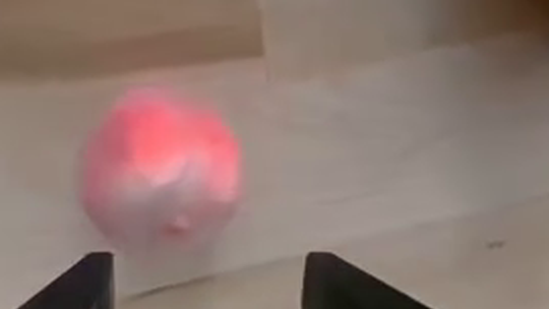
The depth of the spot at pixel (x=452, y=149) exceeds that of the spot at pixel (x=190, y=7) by 3.0 cm.
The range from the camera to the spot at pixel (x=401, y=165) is 16.7 cm.
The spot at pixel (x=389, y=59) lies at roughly 15.6 cm from the camera.
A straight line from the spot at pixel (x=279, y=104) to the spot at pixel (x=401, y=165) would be 3.5 cm long.
